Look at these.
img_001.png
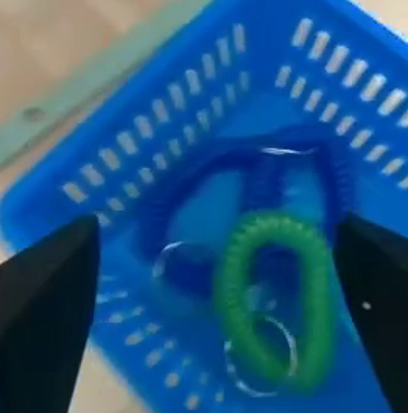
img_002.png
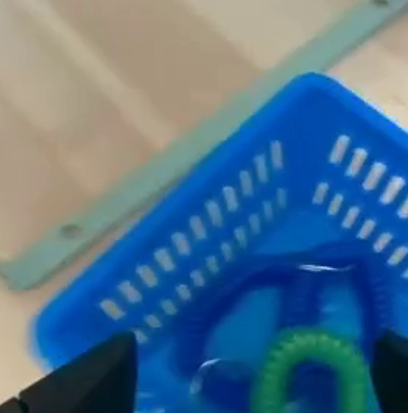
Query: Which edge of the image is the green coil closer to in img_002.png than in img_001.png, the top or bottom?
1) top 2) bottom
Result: 2
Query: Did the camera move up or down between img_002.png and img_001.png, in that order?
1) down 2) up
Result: 1
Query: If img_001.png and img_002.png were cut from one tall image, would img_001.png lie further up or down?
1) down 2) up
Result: 1
